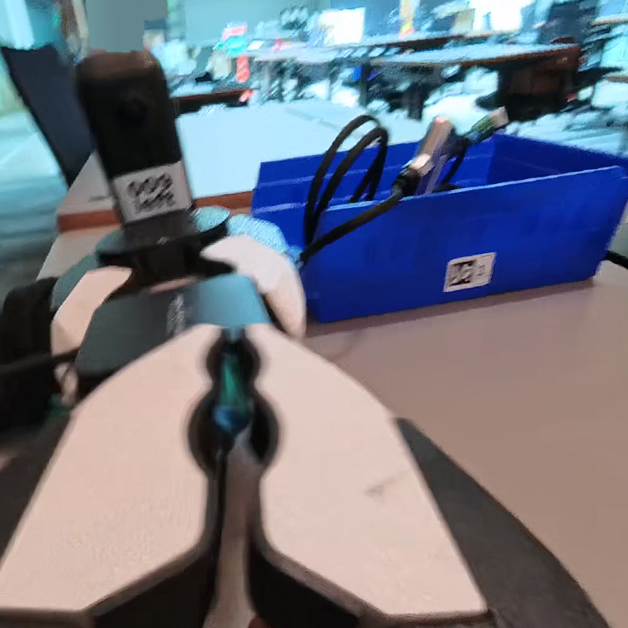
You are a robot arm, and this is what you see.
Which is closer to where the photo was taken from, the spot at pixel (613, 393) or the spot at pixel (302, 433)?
spot at pixel (302, 433)
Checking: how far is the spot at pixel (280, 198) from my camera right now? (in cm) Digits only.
59.5
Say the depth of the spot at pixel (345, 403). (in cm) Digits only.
10.0
